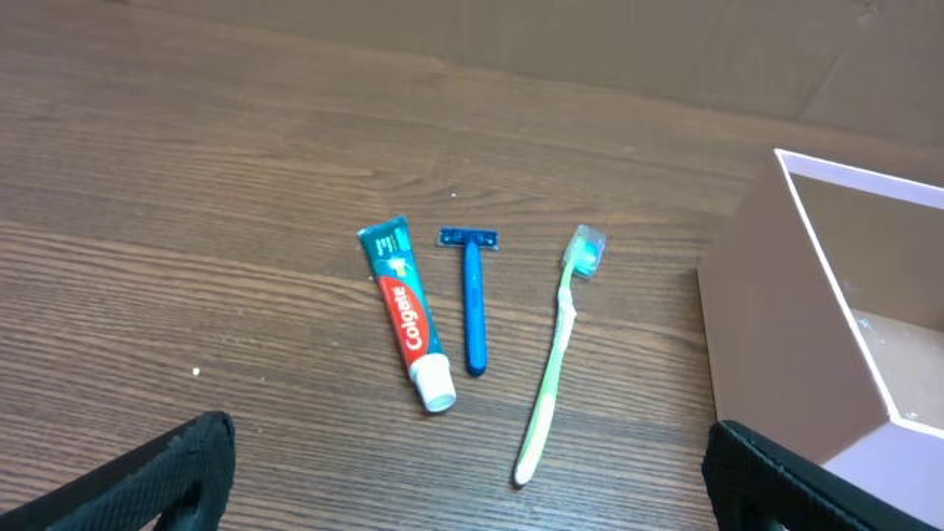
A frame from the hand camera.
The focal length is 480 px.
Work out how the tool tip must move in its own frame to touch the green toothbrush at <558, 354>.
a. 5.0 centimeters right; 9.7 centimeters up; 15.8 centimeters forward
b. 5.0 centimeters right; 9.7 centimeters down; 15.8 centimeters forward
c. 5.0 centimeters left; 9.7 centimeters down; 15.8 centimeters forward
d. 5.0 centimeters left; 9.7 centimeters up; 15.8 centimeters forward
b

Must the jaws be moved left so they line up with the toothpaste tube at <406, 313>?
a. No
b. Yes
b

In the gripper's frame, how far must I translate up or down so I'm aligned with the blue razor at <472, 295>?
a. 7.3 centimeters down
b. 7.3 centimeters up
a

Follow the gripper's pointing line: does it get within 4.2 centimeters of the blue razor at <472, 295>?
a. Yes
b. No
b

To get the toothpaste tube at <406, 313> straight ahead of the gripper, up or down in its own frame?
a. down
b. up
a

